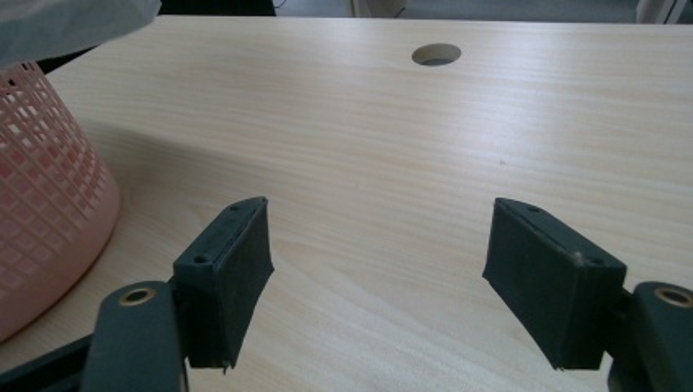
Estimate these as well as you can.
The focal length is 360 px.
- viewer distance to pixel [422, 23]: 42 cm.
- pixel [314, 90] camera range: 36 cm.
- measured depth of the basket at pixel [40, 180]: 21 cm.
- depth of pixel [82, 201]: 24 cm.
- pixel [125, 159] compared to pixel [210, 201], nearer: Pixel [210, 201].
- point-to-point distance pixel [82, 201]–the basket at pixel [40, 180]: 3 cm.
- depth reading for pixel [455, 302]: 19 cm.
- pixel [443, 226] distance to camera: 22 cm.
